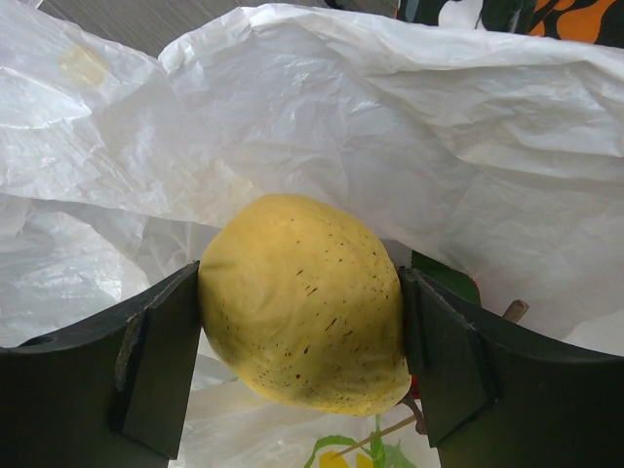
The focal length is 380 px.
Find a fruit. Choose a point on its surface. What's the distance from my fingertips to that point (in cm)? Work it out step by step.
Where the fingertips would meet: pixel (306, 279), depth: about 14.9 cm
Fruit: pixel (302, 301), depth: about 11.1 cm
Forward = object depth - fingertip depth = 11.1 - 14.9 = -3.8 cm
Right of the fingertips: about 0.0 cm
Down from the fingertips: about 0.2 cm
Straight-line distance = sqrt(forward^2 + right^2 + down^2) = sqrt((-3.8)^2 + 0.0^2 + 0.2^2) = 3.8 cm
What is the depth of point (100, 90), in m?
0.098
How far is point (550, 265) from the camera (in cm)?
16.5
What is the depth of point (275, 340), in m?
0.110
